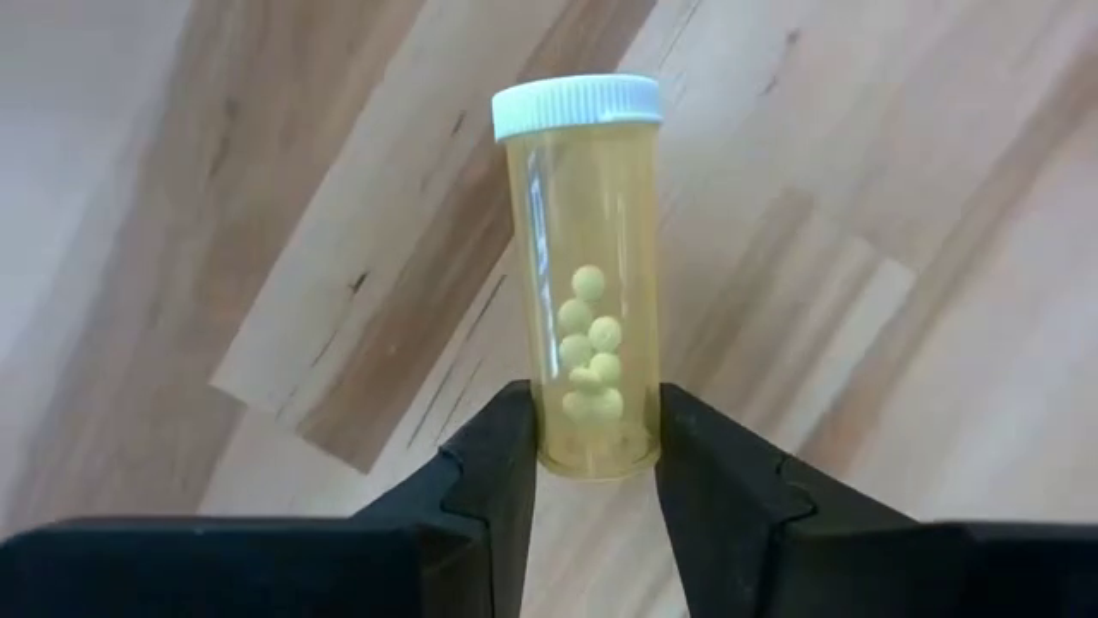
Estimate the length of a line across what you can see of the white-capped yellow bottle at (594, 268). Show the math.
True size ~ 6.5 cm
Opposite edges: (572, 78), (619, 475)
Apparent size = sqrt((619 - 572)**2 + (475 - 78)**2) = 400 px
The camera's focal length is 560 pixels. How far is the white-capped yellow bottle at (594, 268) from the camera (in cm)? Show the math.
Distance = focal length * true size / apparent size = 560 * 6.5 / 400 = 9.1 cm
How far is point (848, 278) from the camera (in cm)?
13.4
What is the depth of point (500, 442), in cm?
7.7
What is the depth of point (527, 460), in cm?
8.4
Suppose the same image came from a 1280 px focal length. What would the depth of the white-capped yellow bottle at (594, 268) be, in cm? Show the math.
Distance = focal length * true size / apparent size = 1280 * 6.5 / 400 = 20.8 cm
